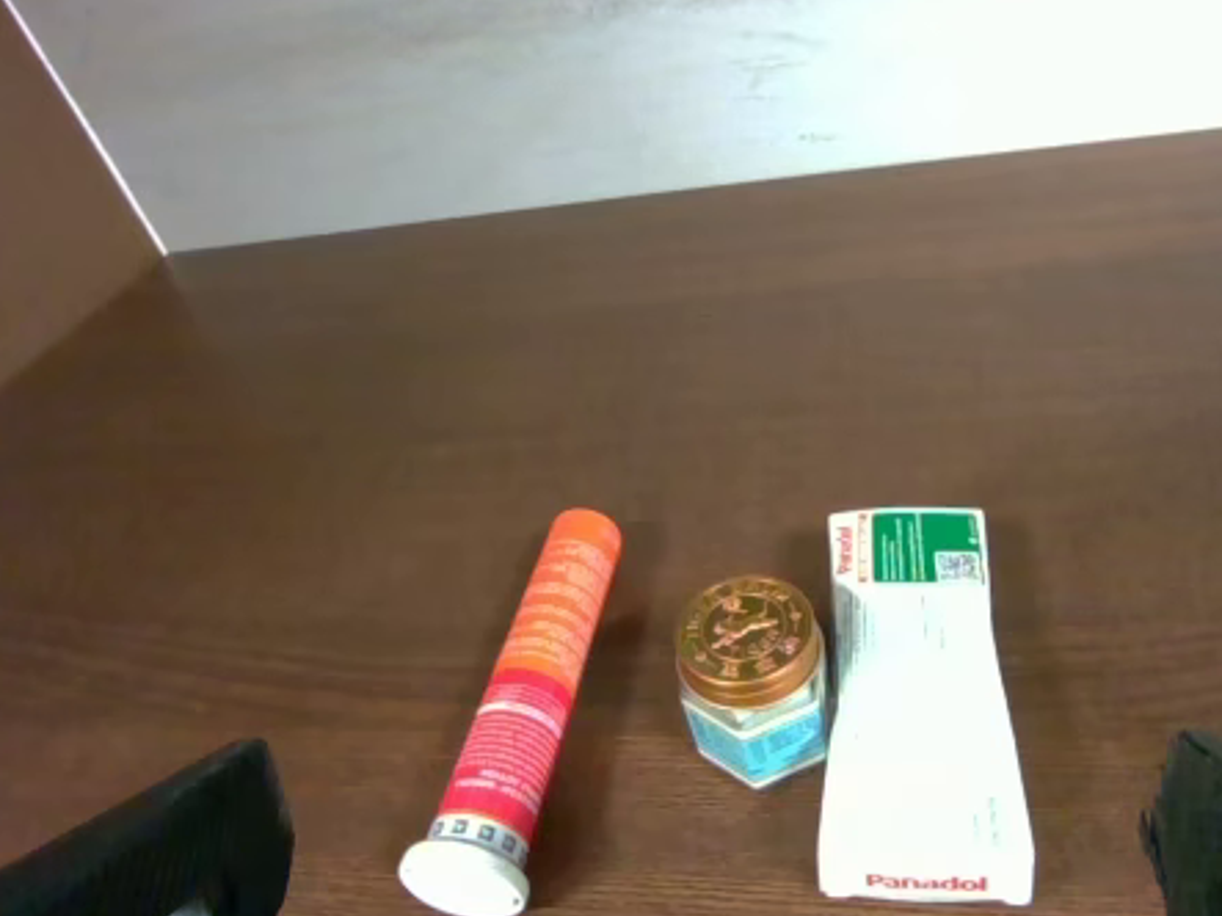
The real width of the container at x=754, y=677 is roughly 3.9cm.
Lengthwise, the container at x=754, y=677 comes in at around 6.1cm.
